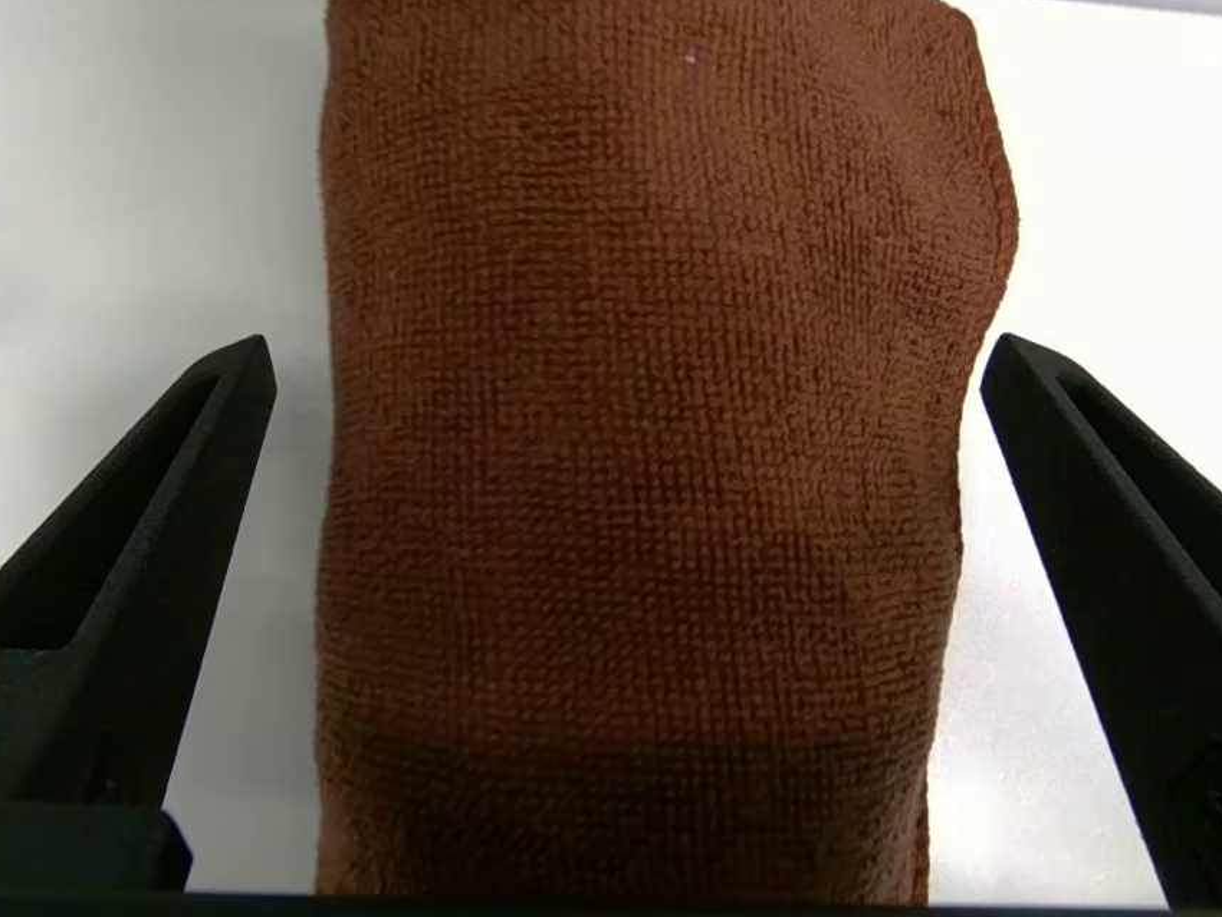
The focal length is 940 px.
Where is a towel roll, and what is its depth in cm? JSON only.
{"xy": [654, 429], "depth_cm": 8.5}
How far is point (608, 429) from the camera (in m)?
0.09
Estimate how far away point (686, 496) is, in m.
0.08
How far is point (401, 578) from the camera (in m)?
0.09
